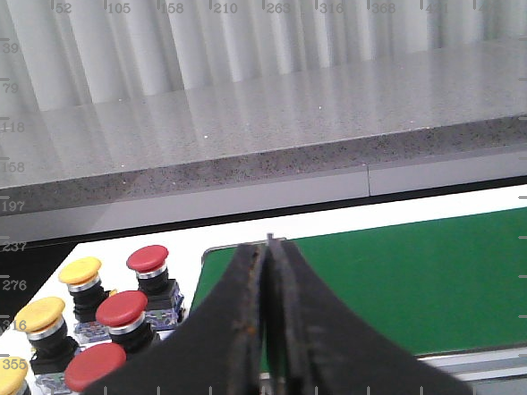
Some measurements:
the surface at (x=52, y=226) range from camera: 0.630 m
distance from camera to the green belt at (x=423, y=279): 0.320 m
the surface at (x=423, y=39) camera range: 0.983 m
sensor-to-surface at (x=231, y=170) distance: 0.575 m
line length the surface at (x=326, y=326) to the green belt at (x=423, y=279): 0.268 m
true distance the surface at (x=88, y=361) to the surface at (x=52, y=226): 0.390 m
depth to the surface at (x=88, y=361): 0.293 m
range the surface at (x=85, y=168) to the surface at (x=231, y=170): 0.215 m
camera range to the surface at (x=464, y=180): 0.582 m
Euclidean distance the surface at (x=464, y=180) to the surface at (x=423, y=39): 0.533 m
